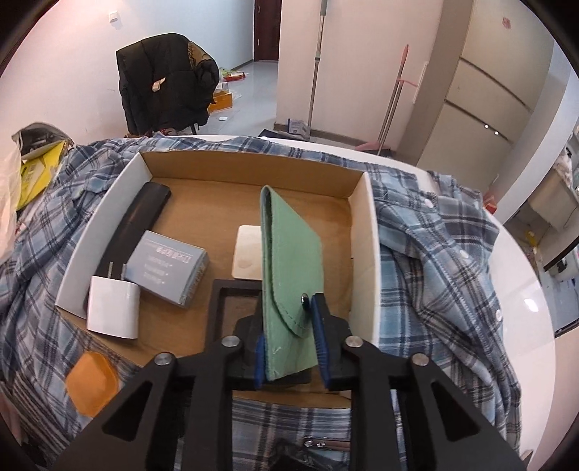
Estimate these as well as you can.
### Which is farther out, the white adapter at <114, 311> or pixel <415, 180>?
Pixel <415, 180> is farther.

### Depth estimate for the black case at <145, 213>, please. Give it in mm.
Around 182 millimeters.

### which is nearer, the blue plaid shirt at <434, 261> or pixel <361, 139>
The blue plaid shirt at <434, 261> is closer to the camera.

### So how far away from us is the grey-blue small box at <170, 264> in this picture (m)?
It's roughly 0.15 meters from the lens.

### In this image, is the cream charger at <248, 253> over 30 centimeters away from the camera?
No

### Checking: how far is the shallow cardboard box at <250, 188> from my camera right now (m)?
Roughly 0.22 meters.

